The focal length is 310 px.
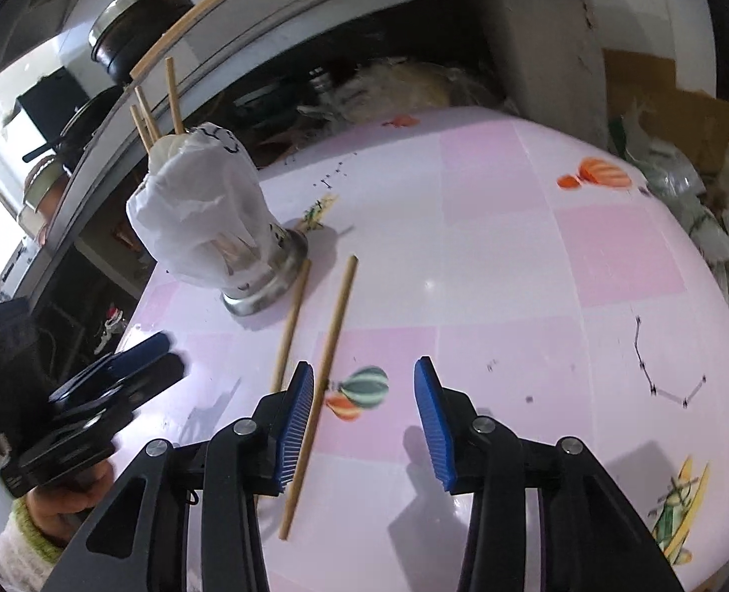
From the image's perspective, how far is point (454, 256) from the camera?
0.235 metres

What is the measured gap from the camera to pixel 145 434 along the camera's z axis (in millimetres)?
264

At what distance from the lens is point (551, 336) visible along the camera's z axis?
16.7 cm

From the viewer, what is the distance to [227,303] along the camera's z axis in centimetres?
31.4

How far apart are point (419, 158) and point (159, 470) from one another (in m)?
0.368

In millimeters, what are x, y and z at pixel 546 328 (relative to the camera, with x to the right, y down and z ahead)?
(117, 21, 172)

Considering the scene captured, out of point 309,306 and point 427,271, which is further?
point 309,306

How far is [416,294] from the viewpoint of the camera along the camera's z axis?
9.07 inches

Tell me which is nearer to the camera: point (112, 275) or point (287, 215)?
point (287, 215)

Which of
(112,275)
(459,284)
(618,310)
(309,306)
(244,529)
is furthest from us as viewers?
(112,275)

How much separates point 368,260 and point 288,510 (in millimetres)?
214

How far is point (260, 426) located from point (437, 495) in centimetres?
12.2

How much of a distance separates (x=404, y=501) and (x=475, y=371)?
91 millimetres

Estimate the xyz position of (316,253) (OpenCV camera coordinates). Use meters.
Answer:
(-0.049, -0.044, 0.310)

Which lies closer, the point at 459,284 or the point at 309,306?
the point at 459,284

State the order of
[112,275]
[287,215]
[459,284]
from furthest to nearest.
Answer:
[112,275] → [287,215] → [459,284]

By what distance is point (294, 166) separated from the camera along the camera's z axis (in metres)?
0.451

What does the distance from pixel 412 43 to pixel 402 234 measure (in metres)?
0.667

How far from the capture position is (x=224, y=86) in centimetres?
34.6

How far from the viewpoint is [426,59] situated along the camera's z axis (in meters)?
0.460

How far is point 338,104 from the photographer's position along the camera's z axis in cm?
46.6

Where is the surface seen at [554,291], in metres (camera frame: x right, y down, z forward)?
(0.130, -0.003, 0.182)

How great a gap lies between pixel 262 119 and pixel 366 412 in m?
0.854
